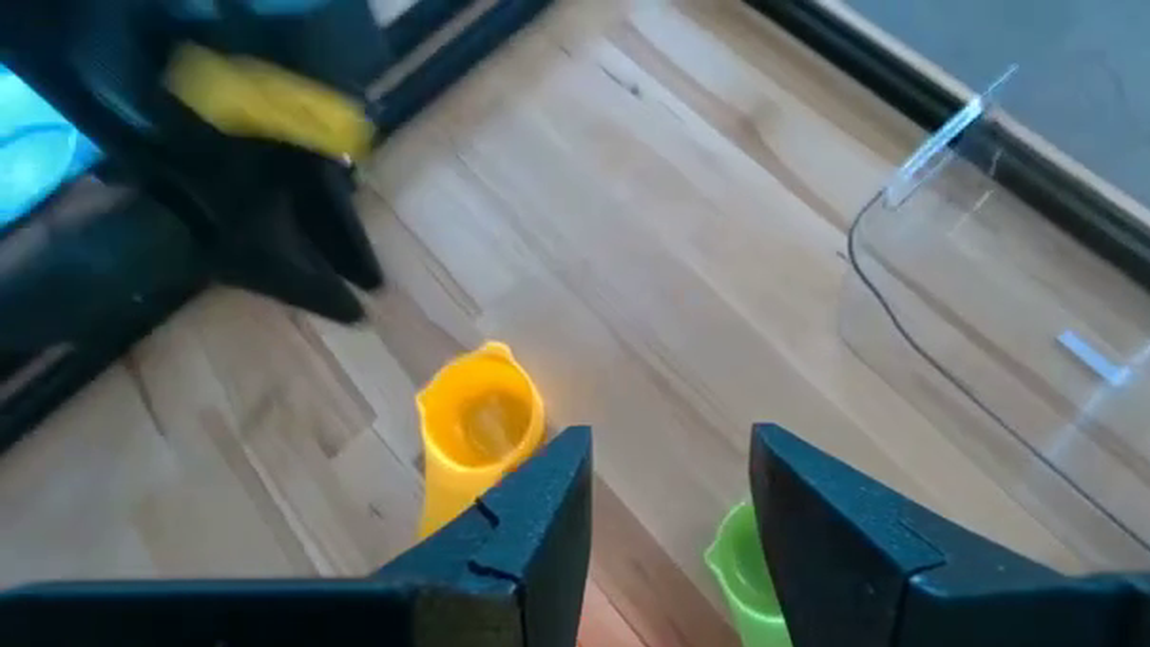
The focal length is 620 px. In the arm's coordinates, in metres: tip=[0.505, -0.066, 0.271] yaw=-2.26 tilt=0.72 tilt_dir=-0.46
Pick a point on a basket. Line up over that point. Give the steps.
Basket: at (1008, 307)
Where the gripper would land: (726, 524)
Error right in the image ≈ 0.176 m
Error up in the image ≈ 0.128 m
Image right, in the arm's axes = (cos(yaw), sin(yaw)) = (cos(-2.26), sin(-2.26)) = (-0.636, -0.772)
Image up, in the arm's axes = (-sin(yaw), cos(yaw)) = (0.772, -0.636)
Move = error right · image right + error up · image up = 0.176 · (-0.636, -0.772) + 0.128 · (0.772, -0.636) = (-0.013, -0.217) m
Target = tip + move = (0.505, -0.066) + (-0.013, -0.217) = (0.492, -0.283) m
Length of the move = √((-0.013)² + (-0.217)²) = 0.217 m
Lined up before the move (within 0.02 m)? 0.217 ≥ 0.02, so no
